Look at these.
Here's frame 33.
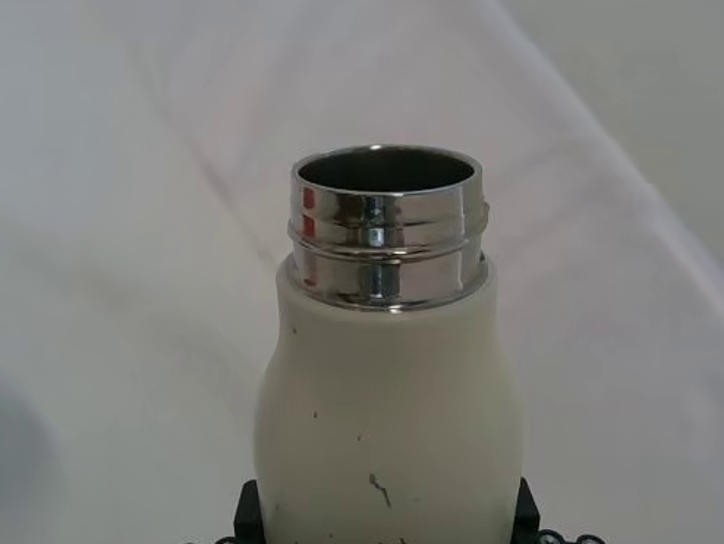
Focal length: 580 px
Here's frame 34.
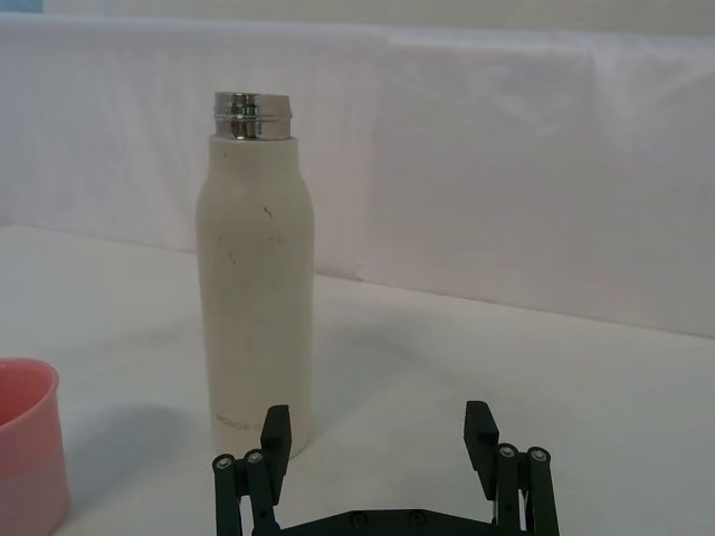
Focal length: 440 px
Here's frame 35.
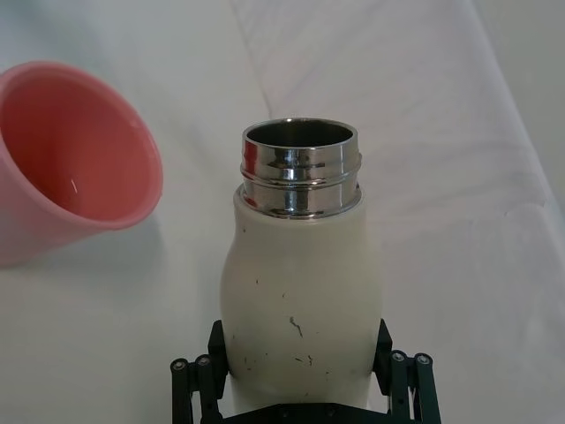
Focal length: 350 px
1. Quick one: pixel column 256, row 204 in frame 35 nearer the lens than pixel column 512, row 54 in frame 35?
Yes.
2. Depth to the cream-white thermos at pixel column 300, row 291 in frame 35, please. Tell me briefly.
12.1cm from the camera.
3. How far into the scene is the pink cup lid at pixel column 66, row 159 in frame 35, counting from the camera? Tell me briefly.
Looks like 18.2cm.
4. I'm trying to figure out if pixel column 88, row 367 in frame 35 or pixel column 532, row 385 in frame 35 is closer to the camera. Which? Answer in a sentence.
It looks like pixel column 88, row 367 in frame 35 is nearer.
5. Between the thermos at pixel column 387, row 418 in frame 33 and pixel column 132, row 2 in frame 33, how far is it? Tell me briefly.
About 66.7cm, straight-line.
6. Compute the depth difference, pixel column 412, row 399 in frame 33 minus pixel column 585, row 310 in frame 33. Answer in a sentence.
I'd say -35.0cm.
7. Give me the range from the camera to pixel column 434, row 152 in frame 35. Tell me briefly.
About 46.1cm.
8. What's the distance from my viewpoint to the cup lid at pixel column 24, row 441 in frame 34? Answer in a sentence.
That's 20.9cm.
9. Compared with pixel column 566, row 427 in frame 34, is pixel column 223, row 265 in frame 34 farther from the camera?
No.
